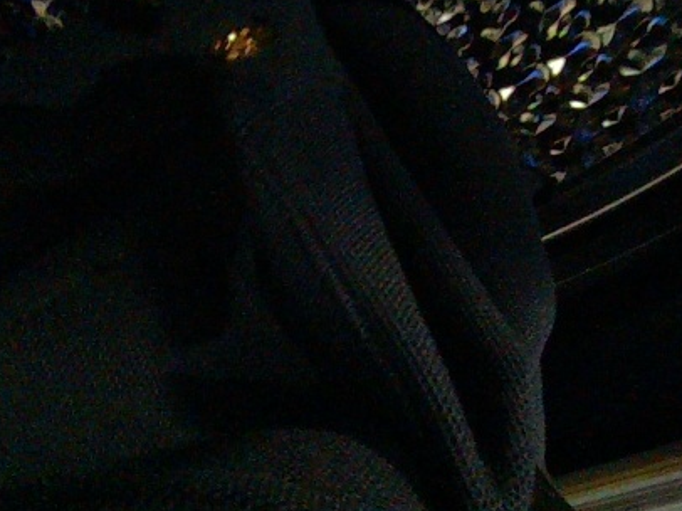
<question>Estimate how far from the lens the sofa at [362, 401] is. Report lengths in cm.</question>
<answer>Not in frame</answer>
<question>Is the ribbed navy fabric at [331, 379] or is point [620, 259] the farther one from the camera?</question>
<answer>Point [620, 259]</answer>
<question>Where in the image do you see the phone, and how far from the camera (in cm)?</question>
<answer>Phone not found</answer>
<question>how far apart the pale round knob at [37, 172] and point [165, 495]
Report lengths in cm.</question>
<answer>Not found</answer>
